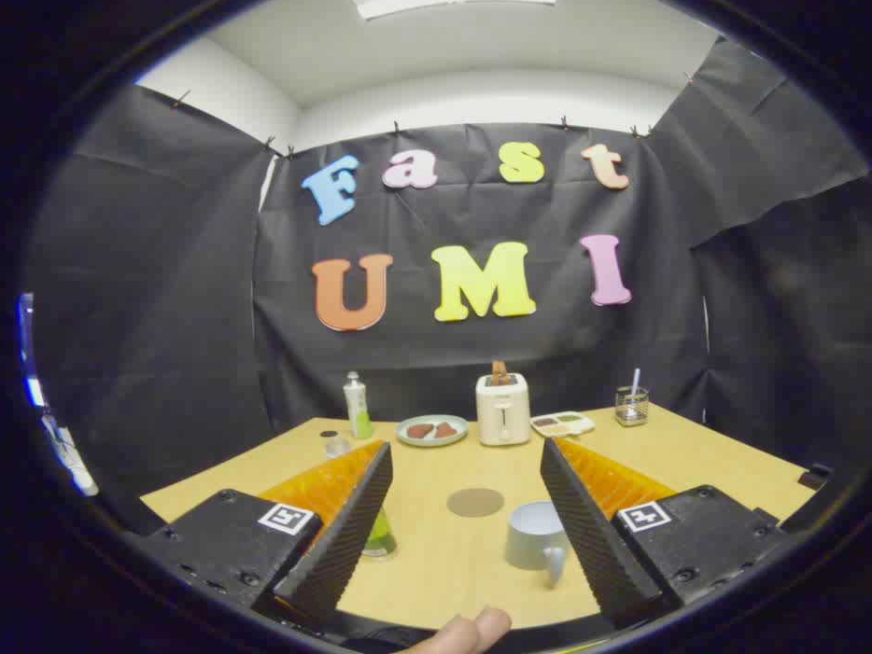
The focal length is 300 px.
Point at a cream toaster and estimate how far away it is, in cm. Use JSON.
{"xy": [503, 408], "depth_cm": 66.7}
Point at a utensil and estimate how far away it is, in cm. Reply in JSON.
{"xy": [632, 404], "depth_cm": 68.9}
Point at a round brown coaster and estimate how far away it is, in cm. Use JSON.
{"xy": [475, 502], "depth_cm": 40.9}
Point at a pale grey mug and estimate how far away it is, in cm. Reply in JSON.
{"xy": [538, 536], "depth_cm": 21.9}
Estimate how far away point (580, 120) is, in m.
1.07
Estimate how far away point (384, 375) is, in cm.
100.3
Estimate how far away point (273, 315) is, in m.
0.97
